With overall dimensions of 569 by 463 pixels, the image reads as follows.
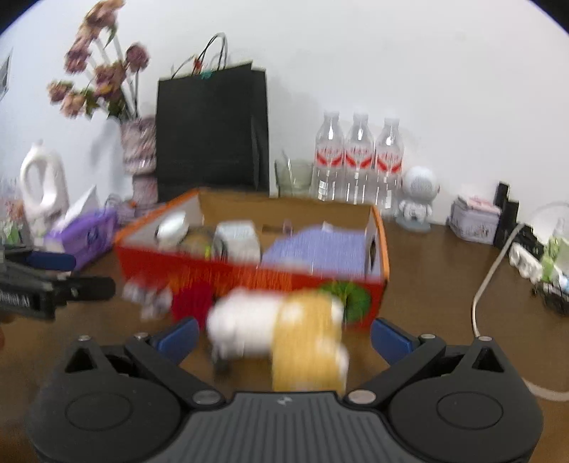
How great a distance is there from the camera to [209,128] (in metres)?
0.491

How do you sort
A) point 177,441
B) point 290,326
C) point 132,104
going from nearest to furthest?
1. point 177,441
2. point 290,326
3. point 132,104

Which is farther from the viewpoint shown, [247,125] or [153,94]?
[153,94]

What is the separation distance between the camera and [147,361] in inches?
2.69

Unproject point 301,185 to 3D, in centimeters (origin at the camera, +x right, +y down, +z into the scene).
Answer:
(3.4, -15.9, 57.9)

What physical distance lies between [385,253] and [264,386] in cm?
17.9

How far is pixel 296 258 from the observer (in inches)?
13.68

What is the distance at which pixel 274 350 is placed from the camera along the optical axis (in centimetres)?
20.2

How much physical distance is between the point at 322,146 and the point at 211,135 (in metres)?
0.231

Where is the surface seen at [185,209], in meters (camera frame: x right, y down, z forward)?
(-0.180, -0.085, 0.447)

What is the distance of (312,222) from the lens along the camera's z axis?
17.79 inches

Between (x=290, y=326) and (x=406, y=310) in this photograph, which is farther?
(x=406, y=310)

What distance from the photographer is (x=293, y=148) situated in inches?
22.82

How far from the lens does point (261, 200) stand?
0.456m

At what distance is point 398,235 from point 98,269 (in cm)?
55.0

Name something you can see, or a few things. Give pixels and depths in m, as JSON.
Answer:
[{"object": "white-and-yellow plush", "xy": [280, 327], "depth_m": 0.208}]

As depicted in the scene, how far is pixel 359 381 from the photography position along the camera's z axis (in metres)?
0.210

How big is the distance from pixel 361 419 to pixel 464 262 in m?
0.461
